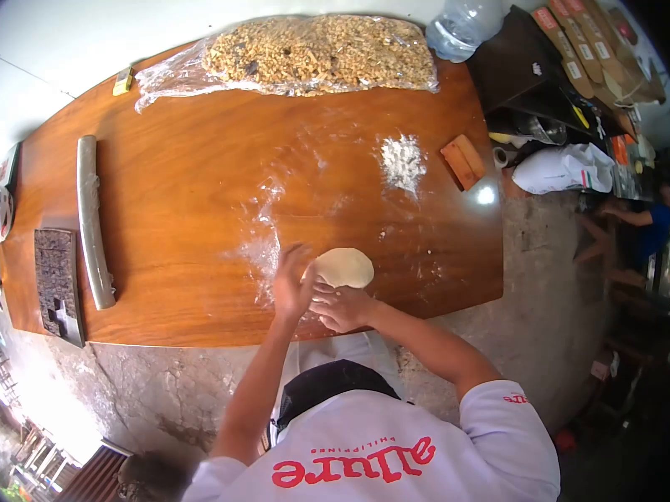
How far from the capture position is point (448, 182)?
0.635 metres

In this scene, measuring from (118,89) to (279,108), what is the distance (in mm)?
540

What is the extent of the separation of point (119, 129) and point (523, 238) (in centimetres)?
229.0

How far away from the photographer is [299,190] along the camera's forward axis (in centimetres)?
58.9

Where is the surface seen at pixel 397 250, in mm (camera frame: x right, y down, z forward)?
(155, 0, 631)

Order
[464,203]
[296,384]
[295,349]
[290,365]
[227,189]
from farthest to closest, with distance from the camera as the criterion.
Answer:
[295,349], [290,365], [464,203], [227,189], [296,384]

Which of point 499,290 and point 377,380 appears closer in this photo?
point 377,380

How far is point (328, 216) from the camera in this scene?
602 millimetres

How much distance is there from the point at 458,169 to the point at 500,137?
1.001 metres

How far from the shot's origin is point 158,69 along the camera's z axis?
1.536 feet

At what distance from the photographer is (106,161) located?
0.497 metres

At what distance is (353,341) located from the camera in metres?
0.735

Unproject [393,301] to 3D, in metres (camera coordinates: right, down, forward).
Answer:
(0.151, 0.129, 0.643)

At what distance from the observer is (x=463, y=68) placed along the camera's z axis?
2.000ft

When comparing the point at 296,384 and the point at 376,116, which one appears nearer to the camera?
the point at 296,384

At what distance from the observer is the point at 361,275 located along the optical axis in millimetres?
526

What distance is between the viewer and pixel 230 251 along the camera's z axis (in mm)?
580

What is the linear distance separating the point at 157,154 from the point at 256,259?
15.59 inches

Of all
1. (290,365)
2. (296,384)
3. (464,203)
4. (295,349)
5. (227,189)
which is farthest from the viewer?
(295,349)

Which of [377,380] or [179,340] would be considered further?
[179,340]

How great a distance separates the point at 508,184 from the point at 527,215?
0.291 metres

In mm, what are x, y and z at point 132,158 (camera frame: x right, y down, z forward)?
(-549, -258, 510)

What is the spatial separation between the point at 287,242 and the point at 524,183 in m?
1.641
